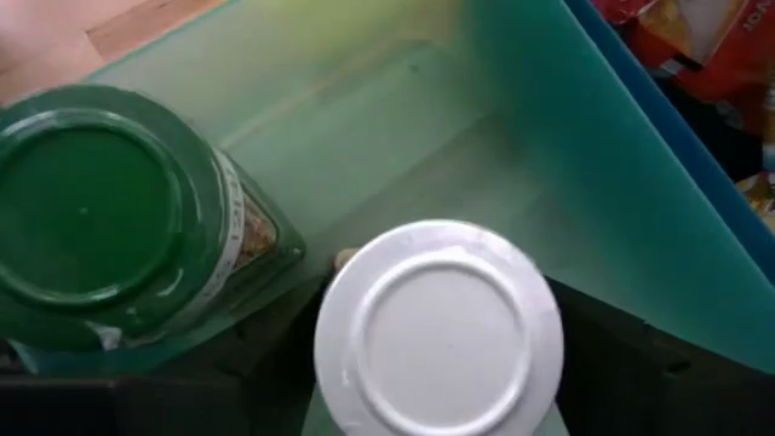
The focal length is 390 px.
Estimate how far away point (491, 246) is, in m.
0.075
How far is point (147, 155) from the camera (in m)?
0.066
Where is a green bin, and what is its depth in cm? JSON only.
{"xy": [400, 133], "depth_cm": 18.2}
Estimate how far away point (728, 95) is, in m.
0.183
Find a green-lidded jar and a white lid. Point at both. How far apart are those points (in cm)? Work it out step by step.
Green-lidded jar: pixel (103, 207), depth ~ 6.4 cm
White lid: pixel (438, 327), depth ~ 7.1 cm
Offset across the image ~ 6.0 cm
Depth offset = 7.1 - 6.4 = 0.7 cm
Distance = sqrt(offset across the image**2 + depth offset**2) = sqrt(6.0**2 + 0.7**2) = 6.0 cm
